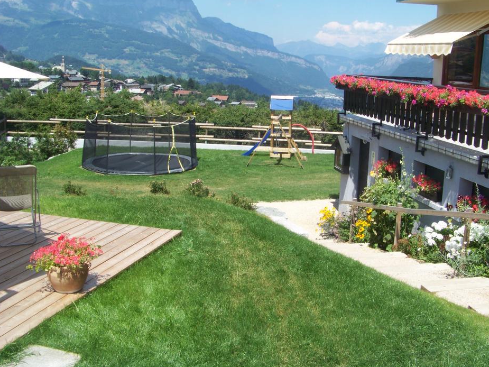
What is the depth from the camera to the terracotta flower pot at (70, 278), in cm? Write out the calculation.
Edge pixels: (48, 280), (88, 275)
Physical size across the view ≈ 37.8 cm
Apparent size = √((88 - 48)² + (280 - 275)²) = 40 px
Focal length ≈ 530 px
Depth = focal length × physical size / apparent size = 530 × 37.8 / 40 = 500.9 cm
